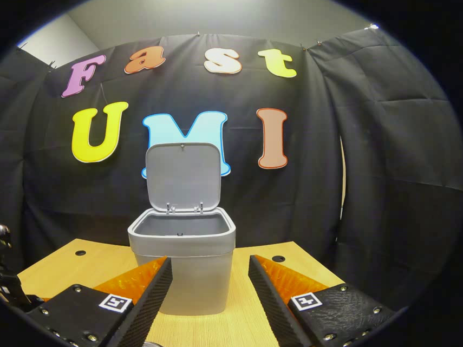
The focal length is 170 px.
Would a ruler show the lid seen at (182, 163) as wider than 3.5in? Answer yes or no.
yes
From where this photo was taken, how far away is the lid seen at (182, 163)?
about 42.4cm
